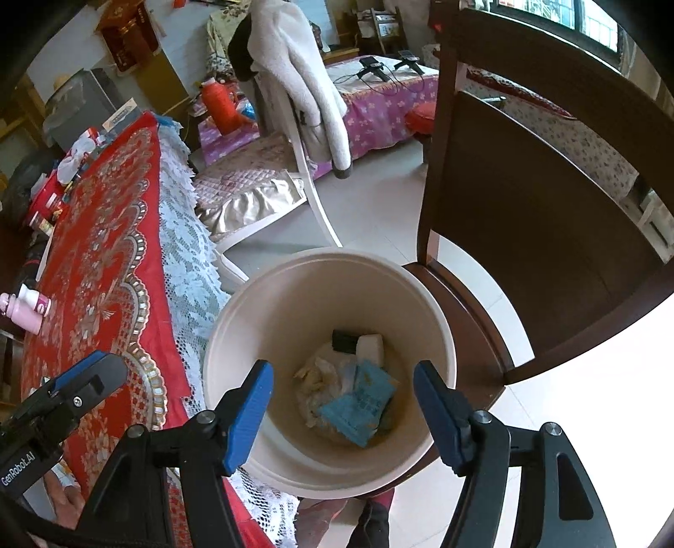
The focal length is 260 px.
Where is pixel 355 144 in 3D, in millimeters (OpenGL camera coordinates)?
(95, 859, -1263)

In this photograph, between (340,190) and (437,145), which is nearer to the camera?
(437,145)

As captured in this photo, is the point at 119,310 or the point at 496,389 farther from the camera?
the point at 496,389

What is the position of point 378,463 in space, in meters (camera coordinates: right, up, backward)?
(0.044, -0.181, -0.245)

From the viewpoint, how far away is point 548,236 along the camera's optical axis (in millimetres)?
249

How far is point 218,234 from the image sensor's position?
732 millimetres

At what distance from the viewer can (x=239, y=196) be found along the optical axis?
0.735 meters

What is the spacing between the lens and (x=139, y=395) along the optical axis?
18.0 centimetres

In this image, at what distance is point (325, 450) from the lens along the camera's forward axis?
1.170 feet

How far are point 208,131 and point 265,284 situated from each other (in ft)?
5.038

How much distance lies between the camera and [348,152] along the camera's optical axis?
27.13 inches

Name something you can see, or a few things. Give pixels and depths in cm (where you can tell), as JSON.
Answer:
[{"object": "blue wrapper", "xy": [358, 405], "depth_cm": 39.4}, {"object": "dark wooden chair", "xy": [527, 211], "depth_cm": 26.5}, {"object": "coat", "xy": [303, 84], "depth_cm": 44.5}, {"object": "small pink bottle", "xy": [25, 308]}]

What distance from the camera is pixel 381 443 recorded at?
367mm

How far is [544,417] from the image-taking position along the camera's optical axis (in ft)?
2.253

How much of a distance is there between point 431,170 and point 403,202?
35.13 inches

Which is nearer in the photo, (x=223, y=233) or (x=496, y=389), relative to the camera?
(x=496, y=389)

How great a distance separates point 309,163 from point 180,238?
51.9 cm

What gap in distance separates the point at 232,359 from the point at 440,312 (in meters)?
0.252
